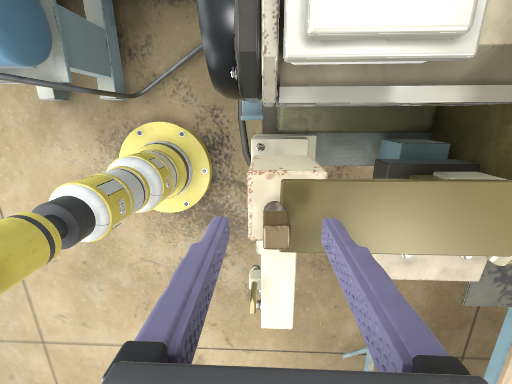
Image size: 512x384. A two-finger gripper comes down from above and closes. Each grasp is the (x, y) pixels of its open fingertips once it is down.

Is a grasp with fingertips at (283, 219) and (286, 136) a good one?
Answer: No

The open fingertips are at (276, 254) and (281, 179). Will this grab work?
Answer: Yes

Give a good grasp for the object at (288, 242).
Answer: [[248, 217], [303, 218]]

